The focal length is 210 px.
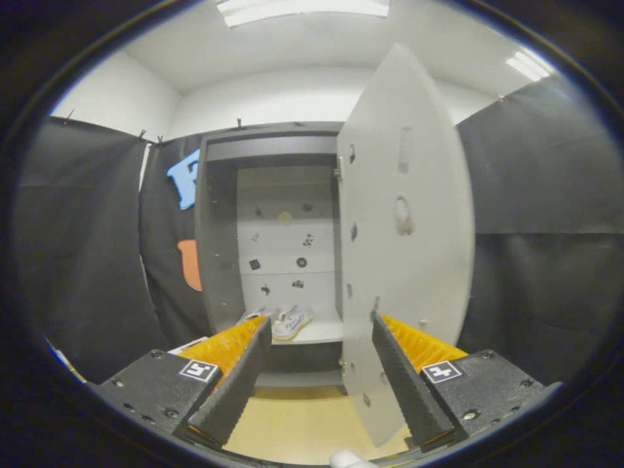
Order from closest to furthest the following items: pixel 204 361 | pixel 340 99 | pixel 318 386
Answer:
pixel 204 361
pixel 318 386
pixel 340 99

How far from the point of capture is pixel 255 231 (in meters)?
0.76

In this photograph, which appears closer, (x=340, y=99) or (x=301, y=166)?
(x=301, y=166)

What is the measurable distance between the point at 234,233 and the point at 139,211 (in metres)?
0.80

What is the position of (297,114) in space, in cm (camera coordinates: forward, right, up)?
(118.2, -10.3, 89.9)

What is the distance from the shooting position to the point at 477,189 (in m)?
0.81

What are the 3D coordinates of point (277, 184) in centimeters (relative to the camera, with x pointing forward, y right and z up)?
(77.8, -12.9, 21.6)

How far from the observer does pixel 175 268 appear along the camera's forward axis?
0.95m

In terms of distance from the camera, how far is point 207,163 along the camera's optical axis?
50.5 cm

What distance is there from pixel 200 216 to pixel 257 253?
1.066ft

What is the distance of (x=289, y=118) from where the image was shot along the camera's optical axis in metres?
1.17

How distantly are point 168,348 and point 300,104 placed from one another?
2.00 meters

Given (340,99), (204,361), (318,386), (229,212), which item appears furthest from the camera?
(340,99)

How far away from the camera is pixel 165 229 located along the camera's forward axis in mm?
964

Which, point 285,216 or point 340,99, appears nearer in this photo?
point 285,216

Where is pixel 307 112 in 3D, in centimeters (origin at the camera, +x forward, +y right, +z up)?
(118.6, -4.1, 92.1)

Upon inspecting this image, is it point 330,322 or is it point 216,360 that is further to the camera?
point 330,322

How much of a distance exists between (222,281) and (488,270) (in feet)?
3.83

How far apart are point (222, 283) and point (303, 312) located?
0.939ft

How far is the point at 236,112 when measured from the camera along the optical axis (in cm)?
120.6

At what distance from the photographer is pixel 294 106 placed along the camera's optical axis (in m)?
1.20

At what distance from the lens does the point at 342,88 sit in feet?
4.04

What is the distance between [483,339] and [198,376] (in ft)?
4.22
